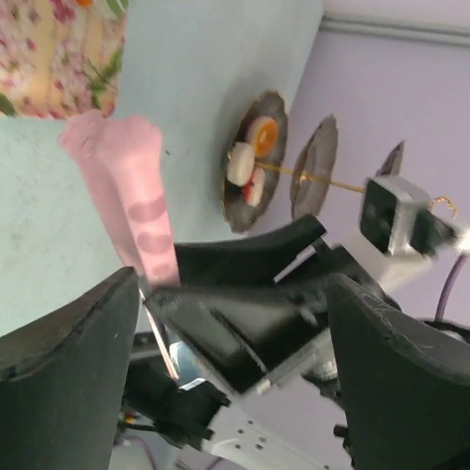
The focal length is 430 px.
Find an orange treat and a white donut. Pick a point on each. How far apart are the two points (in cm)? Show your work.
Orange treat: pixel (262, 137), depth ≈ 71.9 cm
White donut: pixel (241, 158), depth ≈ 67.4 cm
Gap across the image ≈ 5.6 cm
Depth gap = 71.9 − 67.4 = 4.5 cm
Total distance = √(gap across the image² + depth gap²) = √(5.6² + 4.5²) = 7.2 cm
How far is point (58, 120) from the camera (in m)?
0.39
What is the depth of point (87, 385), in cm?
9.8
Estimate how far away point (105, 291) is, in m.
0.12
